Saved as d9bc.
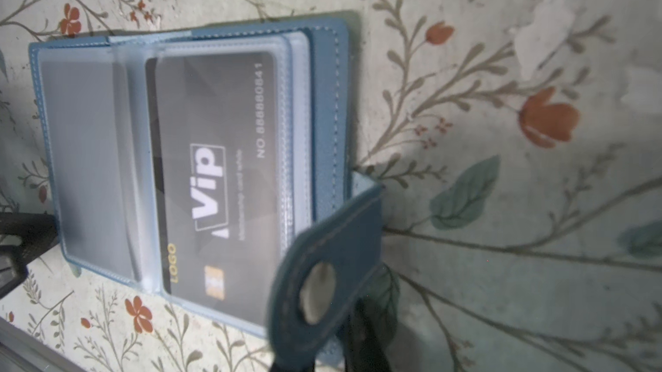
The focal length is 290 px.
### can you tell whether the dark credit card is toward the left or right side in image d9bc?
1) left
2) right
1)

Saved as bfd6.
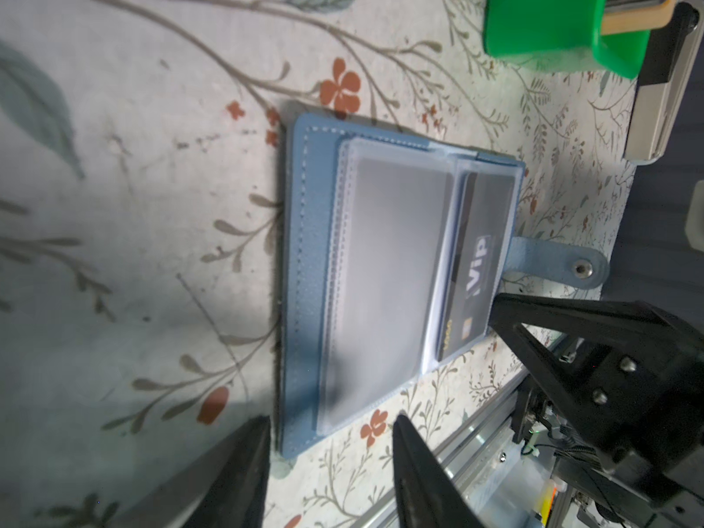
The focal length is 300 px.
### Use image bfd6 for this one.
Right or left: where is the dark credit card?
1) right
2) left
1)

